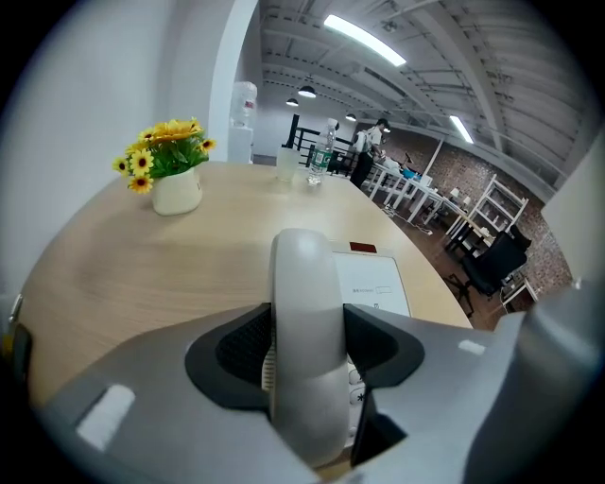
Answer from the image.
Question: Where in the image can you see a white handset? Return JSON.
Answer: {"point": [304, 293]}

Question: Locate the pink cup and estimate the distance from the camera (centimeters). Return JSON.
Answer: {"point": null, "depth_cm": null}

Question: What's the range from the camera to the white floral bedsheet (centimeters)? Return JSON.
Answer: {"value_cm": null}

Question: Quick one: the surface at (291, 260) or the surface at (202, 252), which is farther out from the camera? Return JSON.
Answer: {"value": "surface at (202, 252)"}

Question: Would you say the surface at (343, 339) lies more than 5 cm from where the camera is? Return JSON.
Answer: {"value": true}

